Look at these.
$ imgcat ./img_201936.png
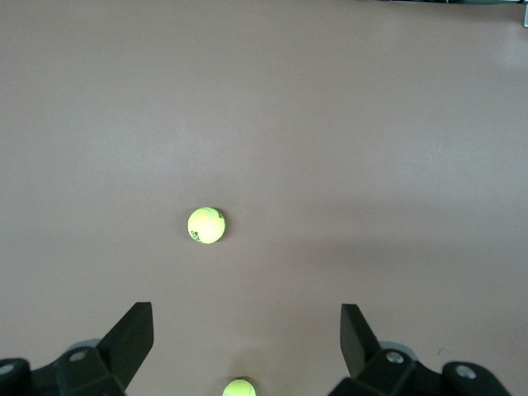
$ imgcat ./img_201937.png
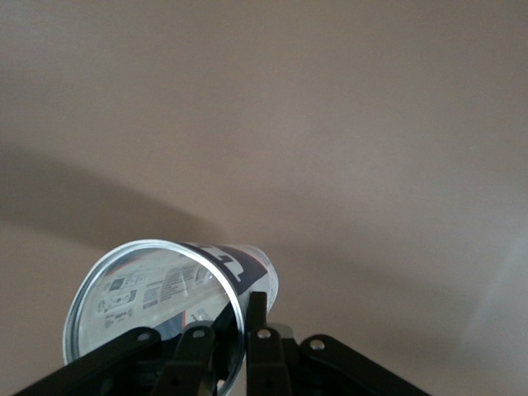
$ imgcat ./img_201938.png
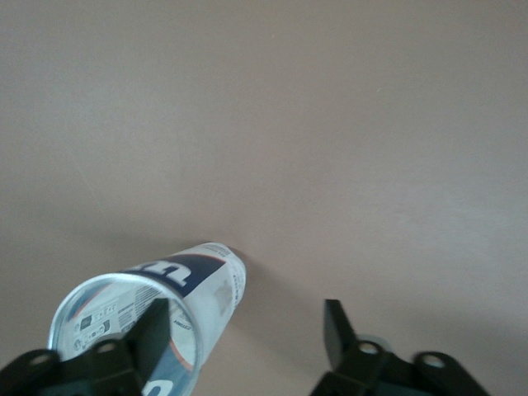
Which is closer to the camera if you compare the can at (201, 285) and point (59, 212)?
the can at (201, 285)
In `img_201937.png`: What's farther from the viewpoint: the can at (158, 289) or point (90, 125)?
point (90, 125)
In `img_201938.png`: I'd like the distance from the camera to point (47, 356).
around 103 mm
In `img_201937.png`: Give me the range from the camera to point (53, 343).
around 381 mm
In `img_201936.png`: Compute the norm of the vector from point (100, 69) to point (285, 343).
around 655 mm
